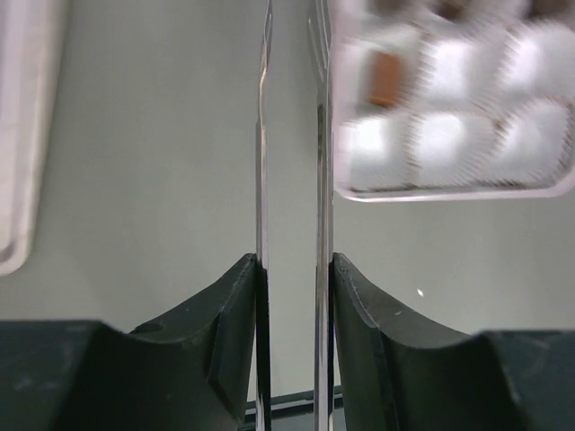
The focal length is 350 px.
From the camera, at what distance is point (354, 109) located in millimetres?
253

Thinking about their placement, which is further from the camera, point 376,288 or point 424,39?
point 424,39

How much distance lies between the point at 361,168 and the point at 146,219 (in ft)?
0.64

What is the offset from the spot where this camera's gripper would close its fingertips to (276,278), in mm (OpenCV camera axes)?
(-17, 43, 202)

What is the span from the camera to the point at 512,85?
10.17 inches

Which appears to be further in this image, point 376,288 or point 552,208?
point 552,208

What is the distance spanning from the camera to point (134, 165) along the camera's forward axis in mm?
293

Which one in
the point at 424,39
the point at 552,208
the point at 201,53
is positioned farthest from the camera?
the point at 552,208

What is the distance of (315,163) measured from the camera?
30.1 centimetres

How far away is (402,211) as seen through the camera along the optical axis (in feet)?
1.07

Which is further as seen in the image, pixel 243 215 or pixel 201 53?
pixel 243 215

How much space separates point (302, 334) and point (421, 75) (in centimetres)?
28.0

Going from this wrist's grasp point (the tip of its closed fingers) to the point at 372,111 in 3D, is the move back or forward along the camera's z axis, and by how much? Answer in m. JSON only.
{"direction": "forward", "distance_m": 0.106}

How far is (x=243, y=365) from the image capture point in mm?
110

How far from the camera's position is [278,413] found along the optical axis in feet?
1.43

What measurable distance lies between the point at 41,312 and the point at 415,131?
395mm

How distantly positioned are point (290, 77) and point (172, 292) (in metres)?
0.23

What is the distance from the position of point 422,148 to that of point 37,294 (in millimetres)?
384

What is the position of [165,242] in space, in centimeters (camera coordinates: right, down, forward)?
(-11.8, 2.5, 32.7)

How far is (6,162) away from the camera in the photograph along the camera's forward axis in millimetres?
286

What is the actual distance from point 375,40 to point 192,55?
13.2 centimetres

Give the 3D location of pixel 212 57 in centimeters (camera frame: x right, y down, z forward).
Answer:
(-6.0, -11.9, 26.1)

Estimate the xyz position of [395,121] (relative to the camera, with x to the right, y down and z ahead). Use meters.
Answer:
(0.078, -0.071, 0.263)

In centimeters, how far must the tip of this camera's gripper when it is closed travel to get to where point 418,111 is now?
17.1

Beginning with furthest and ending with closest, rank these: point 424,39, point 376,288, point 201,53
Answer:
1. point 201,53
2. point 424,39
3. point 376,288

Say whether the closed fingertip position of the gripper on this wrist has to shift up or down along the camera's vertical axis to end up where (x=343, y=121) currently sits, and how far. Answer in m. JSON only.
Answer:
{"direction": "up", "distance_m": 0.087}

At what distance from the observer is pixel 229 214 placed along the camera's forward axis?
1.042ft
